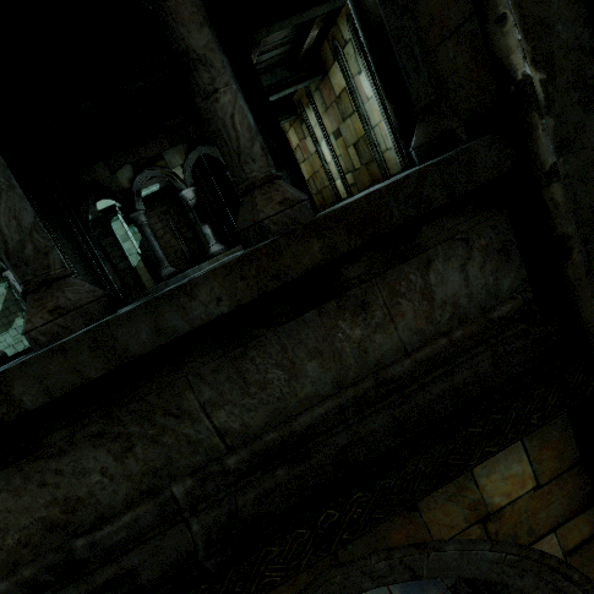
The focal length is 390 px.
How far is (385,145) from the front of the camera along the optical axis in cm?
986

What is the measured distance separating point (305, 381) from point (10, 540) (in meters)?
1.26

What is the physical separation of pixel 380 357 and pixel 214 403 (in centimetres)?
71

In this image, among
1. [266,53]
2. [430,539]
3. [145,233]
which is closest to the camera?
[430,539]

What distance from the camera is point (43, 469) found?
1391mm

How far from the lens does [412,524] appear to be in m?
1.81

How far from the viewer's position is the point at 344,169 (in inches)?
493

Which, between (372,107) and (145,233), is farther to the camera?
(372,107)

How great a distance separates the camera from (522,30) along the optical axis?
142 centimetres

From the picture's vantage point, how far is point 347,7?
347 inches

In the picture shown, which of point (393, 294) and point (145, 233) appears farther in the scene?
point (145, 233)

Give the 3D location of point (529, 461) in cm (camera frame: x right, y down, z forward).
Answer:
(114, 81, 193)

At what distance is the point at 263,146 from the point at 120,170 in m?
5.83

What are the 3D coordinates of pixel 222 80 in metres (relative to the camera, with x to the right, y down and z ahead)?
(-0.30, -0.86, 1.59)

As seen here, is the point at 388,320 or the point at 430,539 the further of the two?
the point at 430,539

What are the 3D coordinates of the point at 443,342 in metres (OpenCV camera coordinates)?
(0.63, 0.20, 1.70)

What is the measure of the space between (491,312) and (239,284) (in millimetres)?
1130

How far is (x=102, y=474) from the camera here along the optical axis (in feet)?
4.73

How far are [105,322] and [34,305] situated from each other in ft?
1.32

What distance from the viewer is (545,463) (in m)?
1.96

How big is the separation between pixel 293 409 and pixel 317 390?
0.43ft

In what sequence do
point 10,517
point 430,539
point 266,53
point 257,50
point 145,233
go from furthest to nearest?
point 266,53, point 257,50, point 145,233, point 430,539, point 10,517

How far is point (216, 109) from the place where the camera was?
1594mm
